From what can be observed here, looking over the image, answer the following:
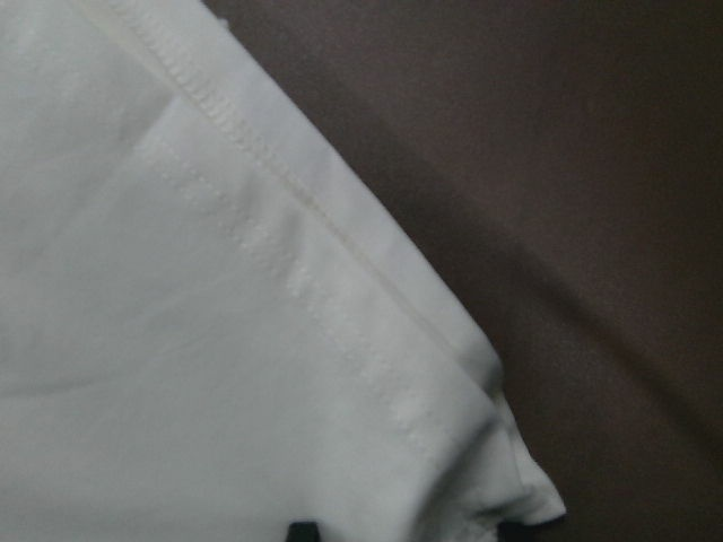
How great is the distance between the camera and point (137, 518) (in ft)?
0.473

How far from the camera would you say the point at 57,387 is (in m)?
0.147

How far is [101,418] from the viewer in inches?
5.77

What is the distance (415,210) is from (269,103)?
5.1cm

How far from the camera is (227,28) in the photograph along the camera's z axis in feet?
0.490

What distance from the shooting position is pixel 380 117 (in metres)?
0.148

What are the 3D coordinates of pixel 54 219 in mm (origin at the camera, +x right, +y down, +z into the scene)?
(-87, -14, 147)

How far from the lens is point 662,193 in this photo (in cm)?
14.6

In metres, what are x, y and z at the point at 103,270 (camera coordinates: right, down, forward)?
(-0.073, 0.000, 0.147)

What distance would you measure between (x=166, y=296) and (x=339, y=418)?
0.059 metres

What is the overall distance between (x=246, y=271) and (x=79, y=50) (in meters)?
0.078

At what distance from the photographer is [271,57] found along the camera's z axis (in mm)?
149

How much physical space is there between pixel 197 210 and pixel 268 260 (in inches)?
0.95

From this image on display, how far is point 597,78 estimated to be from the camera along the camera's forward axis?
0.147 metres

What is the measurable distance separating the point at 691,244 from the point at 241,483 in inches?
5.59

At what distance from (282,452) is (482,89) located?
11.6 cm

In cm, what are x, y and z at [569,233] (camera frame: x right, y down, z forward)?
(5.8, -1.0, 14.6)

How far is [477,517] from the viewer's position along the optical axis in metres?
0.141
